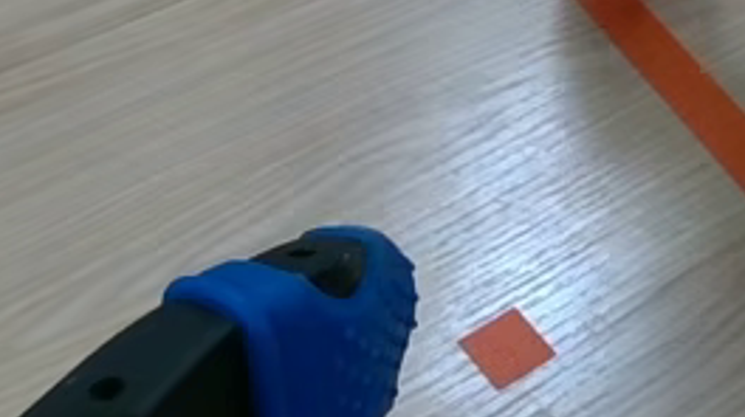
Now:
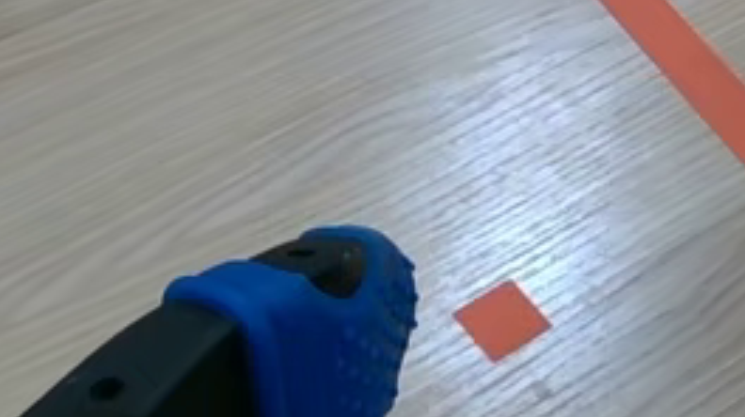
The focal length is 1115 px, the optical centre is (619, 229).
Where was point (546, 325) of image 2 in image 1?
[550, 353]
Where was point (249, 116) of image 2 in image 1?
[255, 146]
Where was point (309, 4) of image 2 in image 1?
[314, 34]
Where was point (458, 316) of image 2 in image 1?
[462, 344]
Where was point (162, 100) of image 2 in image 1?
[168, 129]
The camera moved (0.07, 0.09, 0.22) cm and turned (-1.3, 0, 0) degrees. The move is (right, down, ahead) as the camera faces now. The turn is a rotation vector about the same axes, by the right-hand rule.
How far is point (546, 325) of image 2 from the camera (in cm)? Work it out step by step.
Same point in image 1: (550, 353)
Lens distortion: small
Corrected for the turn = (550, 353) rotated by (1.3, 0, 0) degrees = (550, 327)
Parallax in x = 550 - 546 = 4 px, too small to triangulate
Depth by eye ≈ 31.4 cm
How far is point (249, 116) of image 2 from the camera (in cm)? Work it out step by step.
Same point in image 1: (255, 146)
Lens distortion: small
Corrected for the turn = (255, 146) rotated by (1.3, 0, 0) degrees = (254, 121)
Parallax in x = 254 - 249 = 5 px, too small to triangulate
Depth by eye ≈ 34.4 cm
